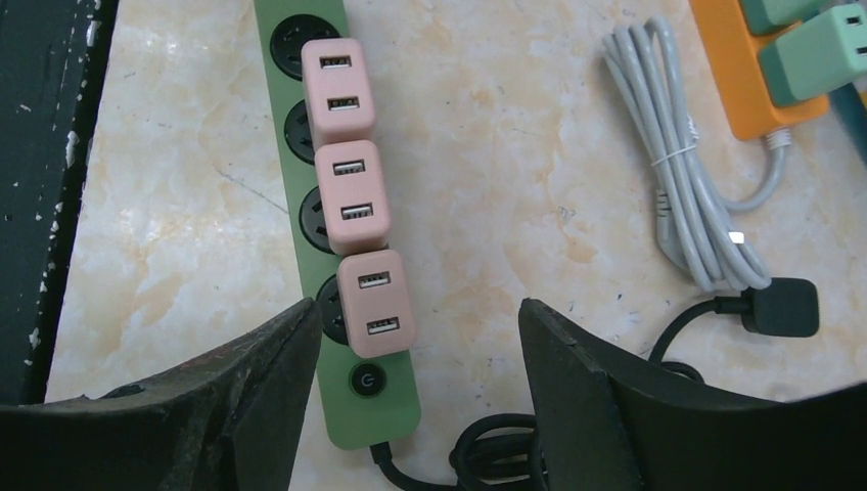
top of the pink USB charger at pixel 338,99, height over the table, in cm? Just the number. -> 7.7
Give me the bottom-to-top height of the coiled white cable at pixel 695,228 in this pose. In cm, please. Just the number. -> 5.0
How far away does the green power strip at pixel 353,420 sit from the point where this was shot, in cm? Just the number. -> 20.8
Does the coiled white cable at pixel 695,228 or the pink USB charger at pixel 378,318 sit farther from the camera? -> coiled white cable
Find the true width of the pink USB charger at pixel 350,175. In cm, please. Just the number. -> 2.5
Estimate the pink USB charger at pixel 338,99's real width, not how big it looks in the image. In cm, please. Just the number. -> 2.6
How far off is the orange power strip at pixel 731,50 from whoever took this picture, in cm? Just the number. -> 29.7
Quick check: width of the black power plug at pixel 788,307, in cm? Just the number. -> 3.8
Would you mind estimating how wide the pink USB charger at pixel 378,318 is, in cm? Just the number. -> 2.5
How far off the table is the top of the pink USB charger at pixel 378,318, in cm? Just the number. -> 7.6
